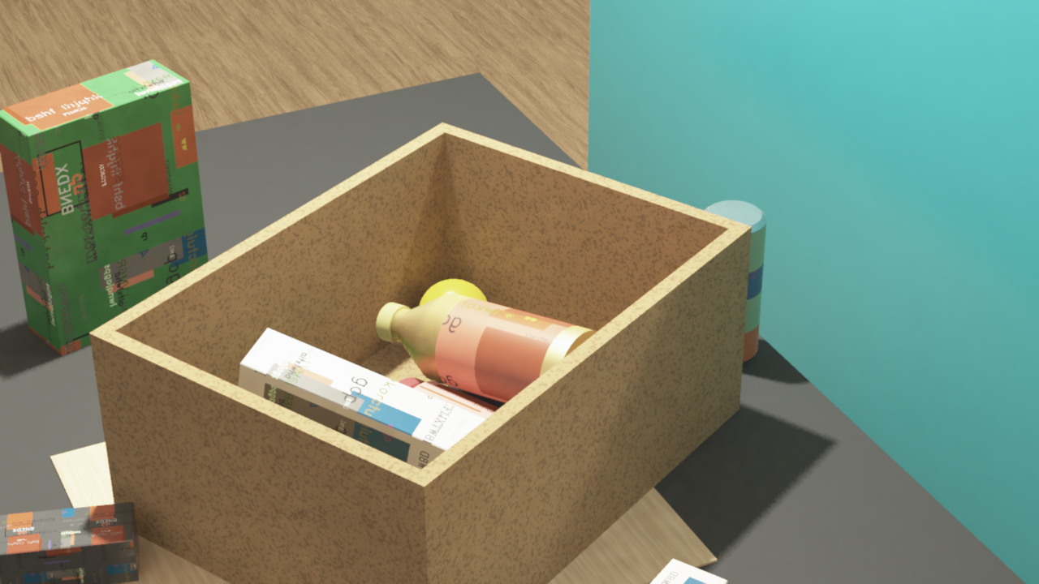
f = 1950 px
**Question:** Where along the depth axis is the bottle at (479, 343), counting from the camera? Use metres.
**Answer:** 1.4

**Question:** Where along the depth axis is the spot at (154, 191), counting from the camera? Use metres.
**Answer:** 1.6

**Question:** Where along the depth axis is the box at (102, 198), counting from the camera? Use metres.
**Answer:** 1.6

